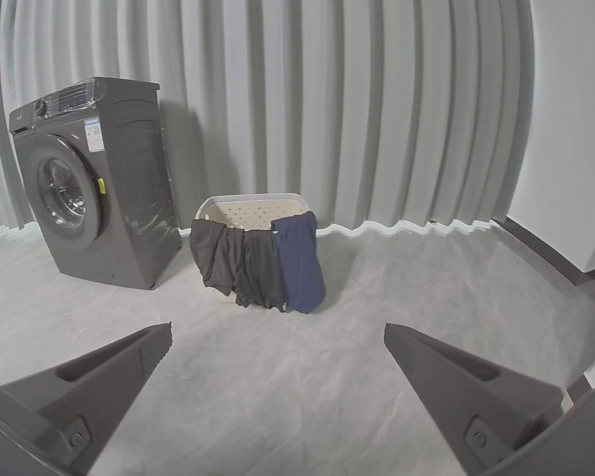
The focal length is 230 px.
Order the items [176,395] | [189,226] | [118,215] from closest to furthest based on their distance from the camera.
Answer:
[176,395]
[118,215]
[189,226]

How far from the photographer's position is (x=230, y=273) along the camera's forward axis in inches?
28.24

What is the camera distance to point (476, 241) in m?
1.302

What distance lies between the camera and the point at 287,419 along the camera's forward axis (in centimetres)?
52.6

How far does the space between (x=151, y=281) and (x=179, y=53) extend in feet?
3.705

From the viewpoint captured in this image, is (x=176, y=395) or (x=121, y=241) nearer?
(x=176, y=395)

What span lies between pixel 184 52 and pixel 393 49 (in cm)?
106.9

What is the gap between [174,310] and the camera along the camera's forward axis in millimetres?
809

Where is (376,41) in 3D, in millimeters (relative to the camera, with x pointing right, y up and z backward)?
(409, 924, -857)

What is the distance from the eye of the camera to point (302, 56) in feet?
3.020

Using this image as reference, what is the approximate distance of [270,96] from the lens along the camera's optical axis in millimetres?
994

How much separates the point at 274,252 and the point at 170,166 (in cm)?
80.2

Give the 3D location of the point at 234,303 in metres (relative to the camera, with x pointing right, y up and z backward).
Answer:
(-0.237, -0.257, -0.870)

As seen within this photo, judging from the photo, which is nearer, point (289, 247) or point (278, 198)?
point (289, 247)

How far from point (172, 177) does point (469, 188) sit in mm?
1784

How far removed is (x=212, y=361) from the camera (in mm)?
655

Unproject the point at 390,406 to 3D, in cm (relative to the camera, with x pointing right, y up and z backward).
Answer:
(26.4, -46.9, -55.3)

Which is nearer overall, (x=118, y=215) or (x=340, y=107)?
(x=118, y=215)

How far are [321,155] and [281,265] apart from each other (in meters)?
0.663

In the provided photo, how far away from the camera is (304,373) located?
0.645 m

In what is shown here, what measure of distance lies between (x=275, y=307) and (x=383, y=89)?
3.845ft

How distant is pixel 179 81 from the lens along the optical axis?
915 millimetres

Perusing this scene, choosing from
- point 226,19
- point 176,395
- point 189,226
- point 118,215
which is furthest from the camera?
point 189,226
